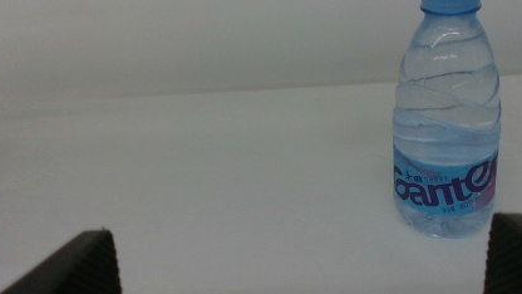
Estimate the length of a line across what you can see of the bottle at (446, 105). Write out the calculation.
Actual span ≈ 6.0 cm
Edges: (395, 105), (500, 105)
Apparent span = 500 - 395 = 105 px
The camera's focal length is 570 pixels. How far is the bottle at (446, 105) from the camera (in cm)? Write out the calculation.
Distance from the camera = focal length · actual span / apparent span = 570 · 6.0 / 105 = 32.6 cm
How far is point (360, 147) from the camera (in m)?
0.49
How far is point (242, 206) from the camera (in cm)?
43.2
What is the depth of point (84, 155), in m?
0.52
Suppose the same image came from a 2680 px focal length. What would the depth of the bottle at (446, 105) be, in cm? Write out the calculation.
Distance from the camera = focal length · actual span / apparent span = 2680 · 6.0 / 105 = 153.1 cm
